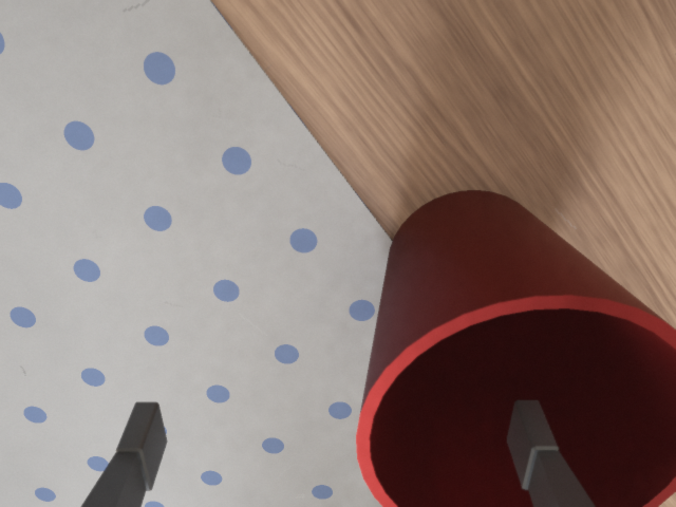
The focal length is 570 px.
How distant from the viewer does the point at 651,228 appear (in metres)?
0.19

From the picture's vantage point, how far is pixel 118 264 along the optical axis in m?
0.20

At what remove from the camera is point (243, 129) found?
17.8 centimetres

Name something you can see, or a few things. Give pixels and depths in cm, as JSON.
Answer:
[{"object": "cup", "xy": [509, 359], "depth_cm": 18.9}]

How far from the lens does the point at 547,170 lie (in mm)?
183

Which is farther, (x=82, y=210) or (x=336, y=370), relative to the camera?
(x=336, y=370)

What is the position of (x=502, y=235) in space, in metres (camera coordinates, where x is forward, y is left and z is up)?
(0.142, -0.041, 0.005)

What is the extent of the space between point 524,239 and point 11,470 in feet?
0.80

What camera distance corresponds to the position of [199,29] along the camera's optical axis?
0.16m

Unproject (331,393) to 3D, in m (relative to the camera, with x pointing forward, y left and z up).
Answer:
(0.228, 0.003, -0.056)

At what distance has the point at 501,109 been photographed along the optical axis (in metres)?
0.17

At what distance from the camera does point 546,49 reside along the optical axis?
0.17 m

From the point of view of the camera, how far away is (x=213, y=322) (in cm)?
21.3

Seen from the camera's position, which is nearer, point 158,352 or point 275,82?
point 275,82

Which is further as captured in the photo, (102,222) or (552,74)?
(102,222)

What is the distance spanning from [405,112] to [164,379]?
0.14m

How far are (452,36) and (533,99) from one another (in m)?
0.03

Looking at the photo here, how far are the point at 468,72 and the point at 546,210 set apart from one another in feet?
0.18
